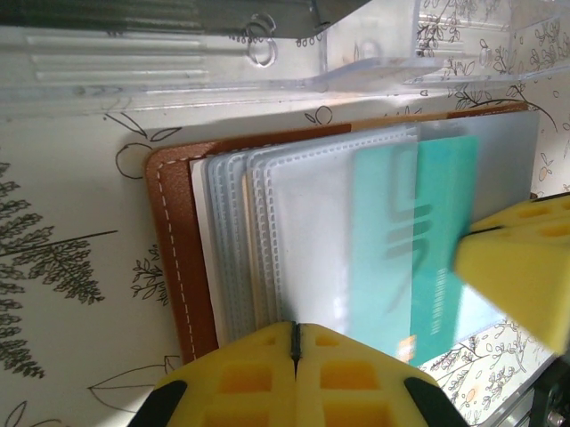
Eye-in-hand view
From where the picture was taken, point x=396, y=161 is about 4 inches away.
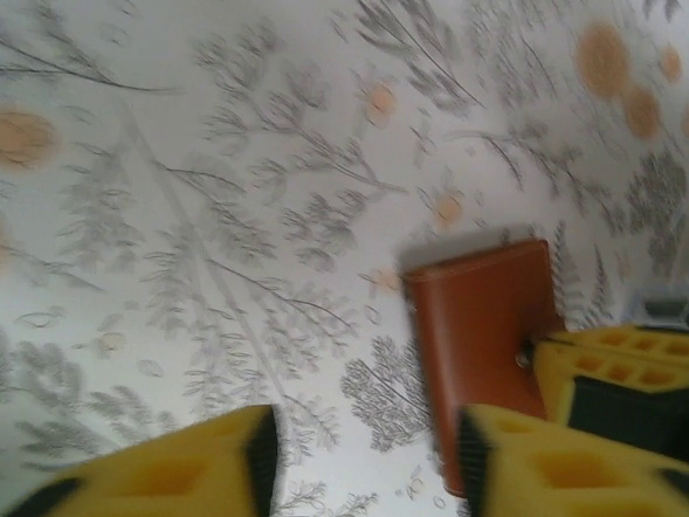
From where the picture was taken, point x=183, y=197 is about 7 inches away.
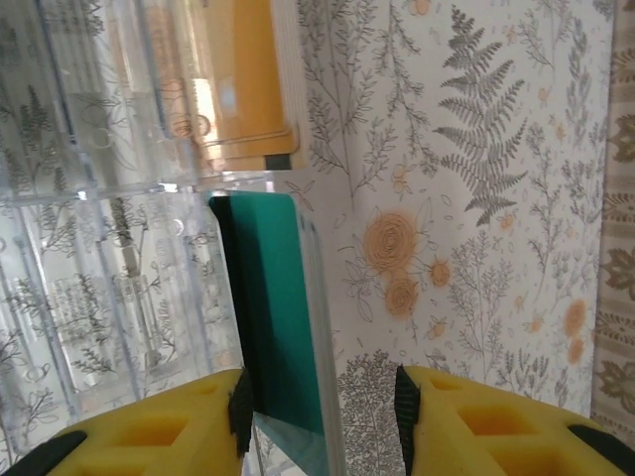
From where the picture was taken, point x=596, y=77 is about 14 inches away.
